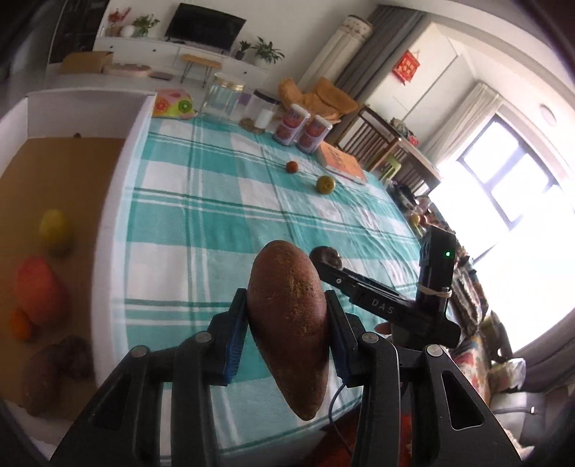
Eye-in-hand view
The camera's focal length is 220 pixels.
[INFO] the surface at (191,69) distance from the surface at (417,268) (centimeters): 276.9
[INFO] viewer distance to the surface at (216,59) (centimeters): 185.2
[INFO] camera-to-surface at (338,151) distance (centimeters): 76.0
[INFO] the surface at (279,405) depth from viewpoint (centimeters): 20.4
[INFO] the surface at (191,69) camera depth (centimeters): 181.6
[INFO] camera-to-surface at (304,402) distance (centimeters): 8.0
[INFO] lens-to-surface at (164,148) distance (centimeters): 35.9
